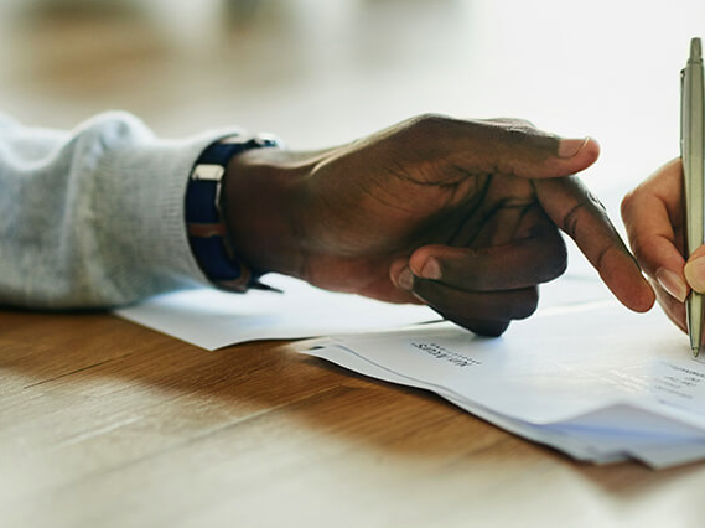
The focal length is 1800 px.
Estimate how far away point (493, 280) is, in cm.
80.5
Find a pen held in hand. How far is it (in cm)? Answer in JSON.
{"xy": [695, 177], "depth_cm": 74.1}
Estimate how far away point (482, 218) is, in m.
0.829
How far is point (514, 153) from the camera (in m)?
0.781
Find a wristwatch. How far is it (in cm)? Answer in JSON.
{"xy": [214, 215], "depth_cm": 90.5}
